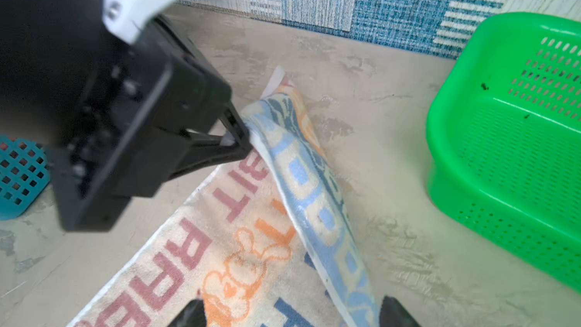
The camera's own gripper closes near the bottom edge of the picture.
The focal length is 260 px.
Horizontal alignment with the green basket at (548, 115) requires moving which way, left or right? right
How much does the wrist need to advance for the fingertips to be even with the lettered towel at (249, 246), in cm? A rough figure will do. 15 cm
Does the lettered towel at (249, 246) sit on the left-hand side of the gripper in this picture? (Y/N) Y
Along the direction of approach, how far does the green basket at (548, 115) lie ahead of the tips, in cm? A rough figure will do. 26 cm
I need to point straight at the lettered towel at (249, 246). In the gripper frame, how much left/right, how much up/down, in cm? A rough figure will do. 4 cm left, 10 cm down
